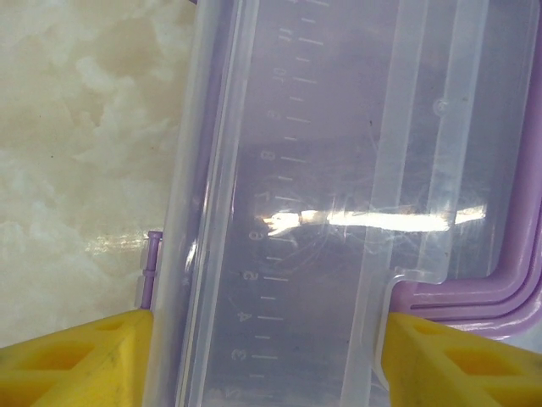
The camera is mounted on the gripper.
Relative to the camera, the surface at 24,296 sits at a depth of nineteen centimetres.
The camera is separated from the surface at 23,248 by nineteen centimetres.
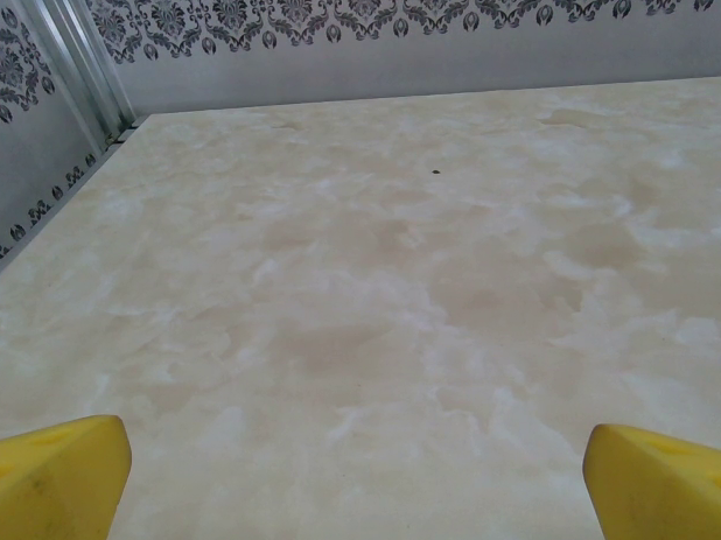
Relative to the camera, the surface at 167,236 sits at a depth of twenty-nine centimetres.
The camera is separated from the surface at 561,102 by thirty-six centimetres.
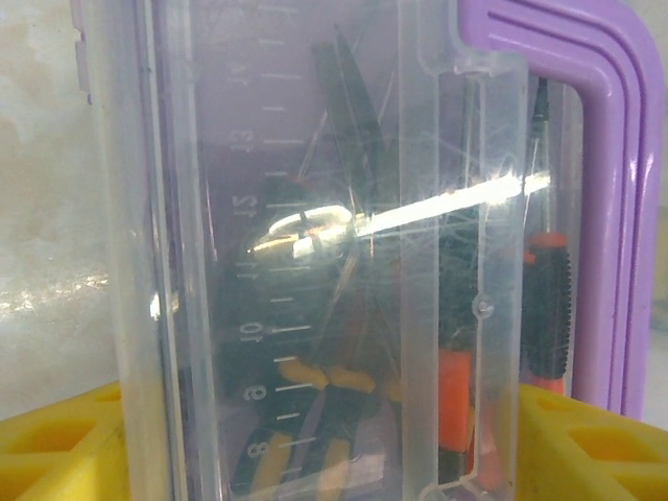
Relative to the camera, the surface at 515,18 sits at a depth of eight centimetres.
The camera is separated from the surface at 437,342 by eight centimetres.
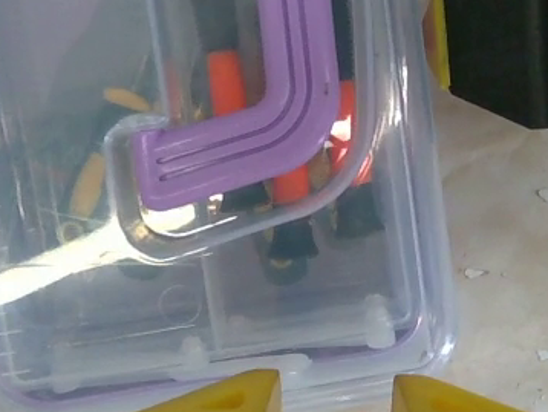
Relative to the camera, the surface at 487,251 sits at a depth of twenty-eight centimetres.
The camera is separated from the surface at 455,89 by nineteen centimetres.
